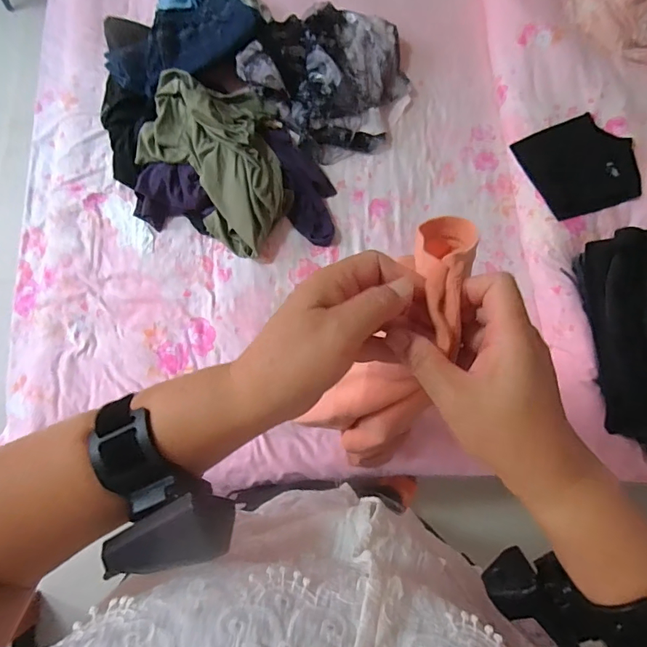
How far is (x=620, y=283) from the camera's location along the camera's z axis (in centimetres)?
73.0

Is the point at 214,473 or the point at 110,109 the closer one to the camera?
the point at 214,473

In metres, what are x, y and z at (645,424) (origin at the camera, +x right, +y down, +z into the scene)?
(0.481, 0.150, 0.642)

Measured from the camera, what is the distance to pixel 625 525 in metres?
0.216

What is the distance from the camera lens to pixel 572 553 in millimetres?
223

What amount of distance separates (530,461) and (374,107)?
892mm

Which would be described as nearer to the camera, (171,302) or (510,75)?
(171,302)

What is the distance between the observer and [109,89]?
910 millimetres

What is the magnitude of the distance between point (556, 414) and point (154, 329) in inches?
29.01

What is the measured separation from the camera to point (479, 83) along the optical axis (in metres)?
0.999

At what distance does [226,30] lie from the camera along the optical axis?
2.931 ft

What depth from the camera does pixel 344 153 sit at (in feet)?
3.035

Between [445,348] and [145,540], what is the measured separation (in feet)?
0.650

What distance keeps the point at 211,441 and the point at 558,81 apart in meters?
1.058

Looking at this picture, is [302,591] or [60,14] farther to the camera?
[60,14]

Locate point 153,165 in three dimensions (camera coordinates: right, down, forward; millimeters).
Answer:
(-327, -304, 828)

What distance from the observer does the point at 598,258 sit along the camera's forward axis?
793 millimetres

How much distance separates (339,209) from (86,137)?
1.780 feet

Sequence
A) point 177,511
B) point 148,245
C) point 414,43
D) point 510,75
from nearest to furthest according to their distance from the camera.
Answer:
point 177,511 < point 148,245 < point 510,75 < point 414,43

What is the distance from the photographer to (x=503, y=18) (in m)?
1.026

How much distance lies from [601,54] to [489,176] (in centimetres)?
38.6

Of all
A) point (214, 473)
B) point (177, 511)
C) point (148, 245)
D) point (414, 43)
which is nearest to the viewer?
point (177, 511)

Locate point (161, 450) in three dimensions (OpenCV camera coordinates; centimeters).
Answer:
(-8.6, 6.7, 22.7)
